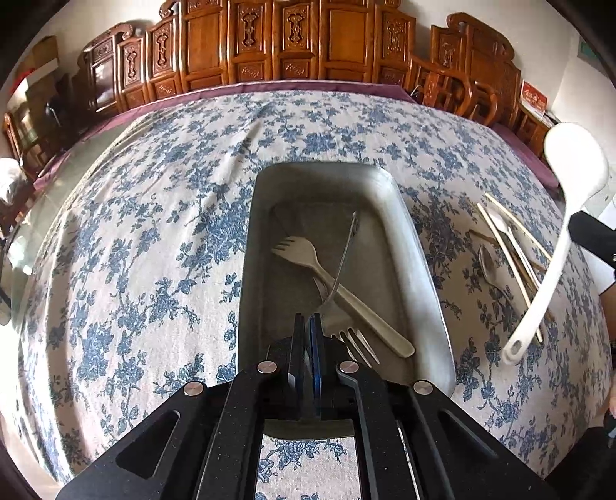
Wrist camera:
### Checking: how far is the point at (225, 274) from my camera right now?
0.20 m or so.

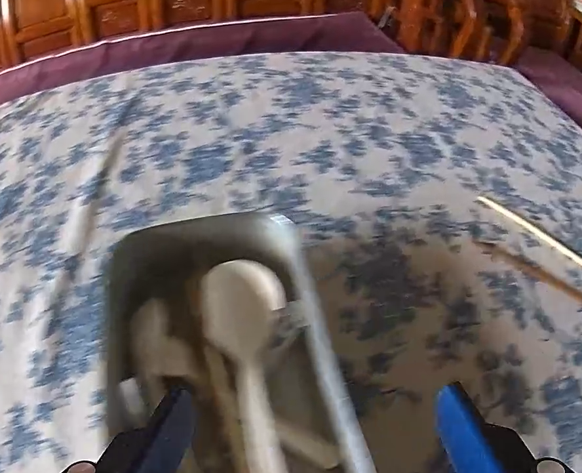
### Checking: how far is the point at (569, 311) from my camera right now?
0.28 m or so.

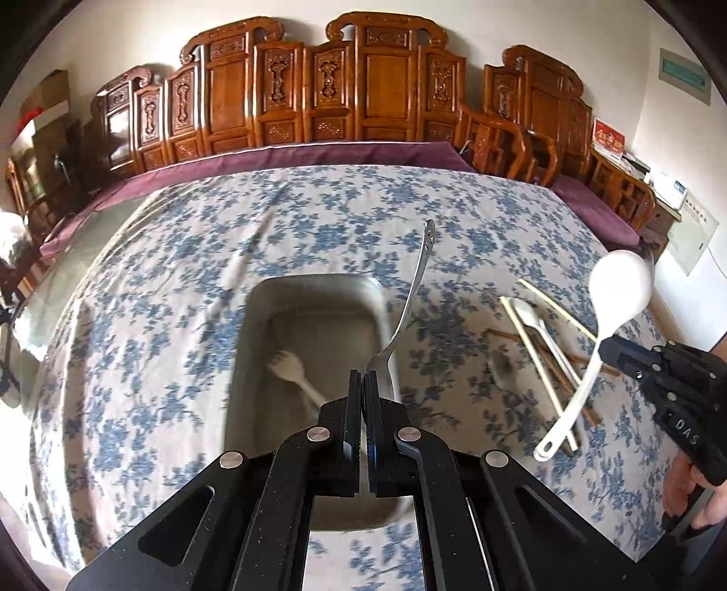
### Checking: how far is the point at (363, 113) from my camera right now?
0.98 m or so.

